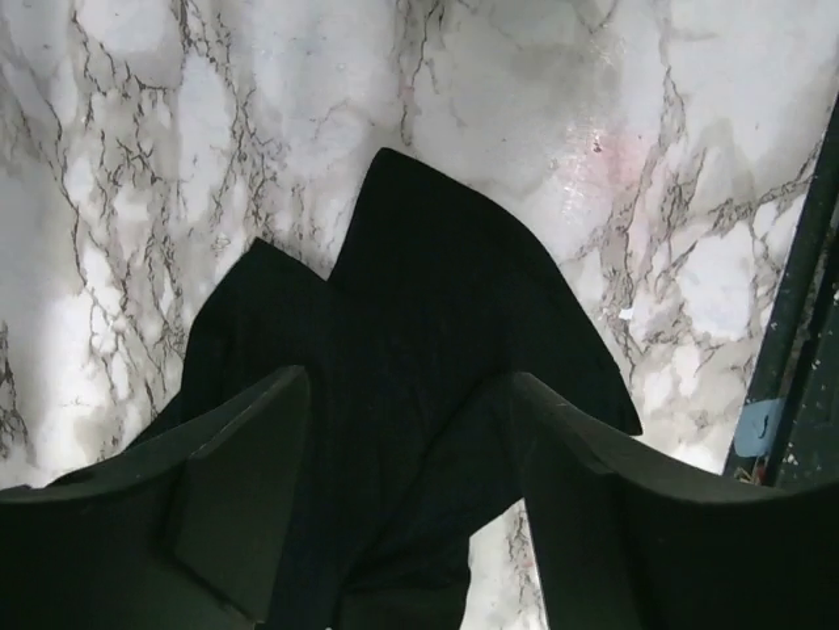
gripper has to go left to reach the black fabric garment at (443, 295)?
No.
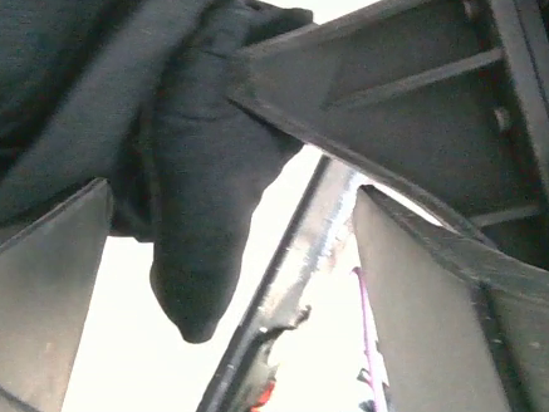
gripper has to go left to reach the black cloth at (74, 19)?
Yes.
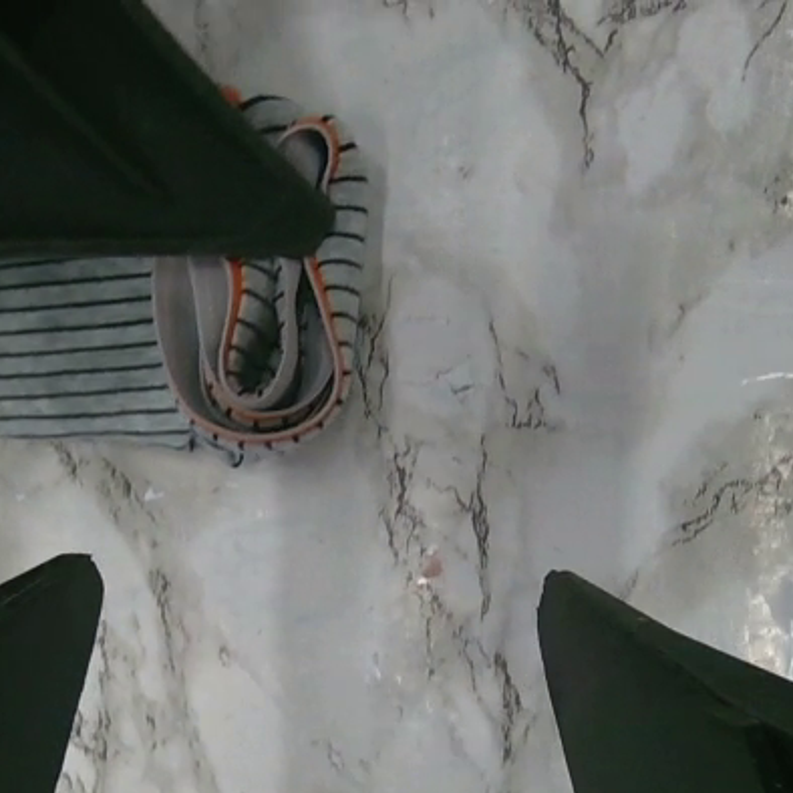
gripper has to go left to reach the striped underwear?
Yes.
